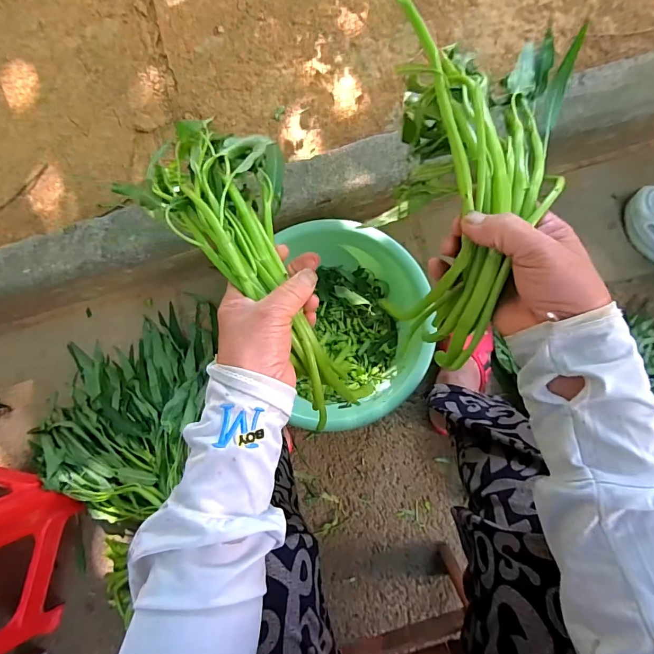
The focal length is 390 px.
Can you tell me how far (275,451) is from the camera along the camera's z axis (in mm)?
272

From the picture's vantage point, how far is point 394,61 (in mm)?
746

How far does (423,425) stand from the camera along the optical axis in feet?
2.361

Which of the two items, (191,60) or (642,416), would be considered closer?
(642,416)

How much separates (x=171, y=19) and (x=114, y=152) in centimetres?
29.8

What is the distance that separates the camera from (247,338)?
0.868 feet

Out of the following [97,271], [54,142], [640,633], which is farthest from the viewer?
[54,142]

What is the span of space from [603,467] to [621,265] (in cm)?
69.8

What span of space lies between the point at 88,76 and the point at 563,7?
922 millimetres

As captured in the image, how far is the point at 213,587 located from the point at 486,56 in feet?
3.015

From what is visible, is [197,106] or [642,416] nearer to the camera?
[642,416]

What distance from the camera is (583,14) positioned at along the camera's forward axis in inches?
29.28

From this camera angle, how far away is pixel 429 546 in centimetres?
68.5

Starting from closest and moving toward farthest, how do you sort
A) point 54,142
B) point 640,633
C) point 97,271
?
point 640,633
point 97,271
point 54,142

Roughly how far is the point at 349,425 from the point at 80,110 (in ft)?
2.631

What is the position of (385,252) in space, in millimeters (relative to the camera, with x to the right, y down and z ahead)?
(97, -125, 662)

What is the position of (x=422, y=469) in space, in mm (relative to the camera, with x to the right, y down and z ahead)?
(170, 259, 710)

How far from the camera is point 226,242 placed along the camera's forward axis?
0.296m

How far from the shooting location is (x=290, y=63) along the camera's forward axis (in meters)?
0.757

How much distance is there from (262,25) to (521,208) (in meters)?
0.756

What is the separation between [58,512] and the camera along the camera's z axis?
0.645 meters

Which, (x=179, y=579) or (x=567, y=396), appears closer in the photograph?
(x=179, y=579)

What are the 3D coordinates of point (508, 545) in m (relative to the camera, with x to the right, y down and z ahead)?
(0.143, 0.174, 0.314)
